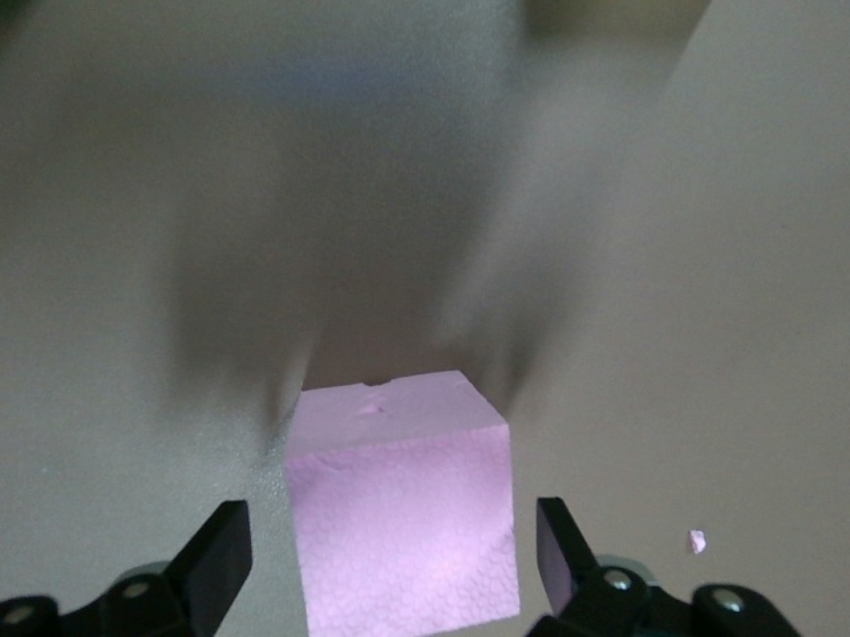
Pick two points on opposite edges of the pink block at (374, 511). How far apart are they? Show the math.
Real size ≈ 5.8 cm
Opposite edges: (295, 523), (512, 492)
Apparent size = √((512 - 295)² + (523 - 492)²) = 219 px
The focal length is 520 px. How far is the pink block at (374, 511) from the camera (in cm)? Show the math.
Distance = focal length · real size / apparent size = 520 · 5.8 / 219 = 13.8 cm
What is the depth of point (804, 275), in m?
0.216
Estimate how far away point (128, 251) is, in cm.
17.0
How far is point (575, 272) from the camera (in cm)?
19.8
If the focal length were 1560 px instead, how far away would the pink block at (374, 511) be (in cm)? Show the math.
Distance = focal length · real size / apparent size = 1560 · 5.8 / 219 = 41.3 cm
